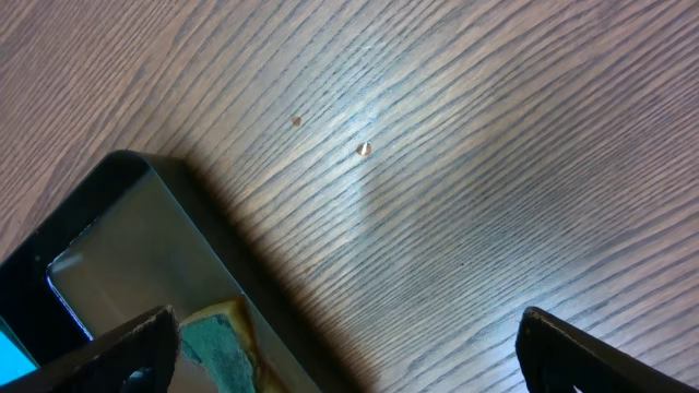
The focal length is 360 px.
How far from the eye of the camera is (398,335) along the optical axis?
0.245 meters

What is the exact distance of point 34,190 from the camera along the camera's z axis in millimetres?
292

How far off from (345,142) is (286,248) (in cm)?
8.6

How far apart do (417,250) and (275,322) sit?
0.106 meters

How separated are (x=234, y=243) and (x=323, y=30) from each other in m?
0.156

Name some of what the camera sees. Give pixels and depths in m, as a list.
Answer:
- glossy black tray (98, 236): 0.279 m
- teal-and-yellow sponge (213, 338): 0.246 m

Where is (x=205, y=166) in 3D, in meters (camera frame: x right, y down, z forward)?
(-0.101, -0.021, 0.254)

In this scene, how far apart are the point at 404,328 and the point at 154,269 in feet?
0.640

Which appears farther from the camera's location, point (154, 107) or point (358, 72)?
point (154, 107)

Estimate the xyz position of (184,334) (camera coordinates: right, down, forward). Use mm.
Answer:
(-114, 98, 248)

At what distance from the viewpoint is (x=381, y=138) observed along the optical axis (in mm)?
224

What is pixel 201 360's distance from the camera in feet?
0.821

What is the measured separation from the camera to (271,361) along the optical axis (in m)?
0.267

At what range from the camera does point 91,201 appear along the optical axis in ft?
0.820

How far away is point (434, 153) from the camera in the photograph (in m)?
0.219

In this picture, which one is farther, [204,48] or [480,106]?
[204,48]

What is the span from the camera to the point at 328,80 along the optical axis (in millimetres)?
225

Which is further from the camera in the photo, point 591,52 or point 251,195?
point 251,195
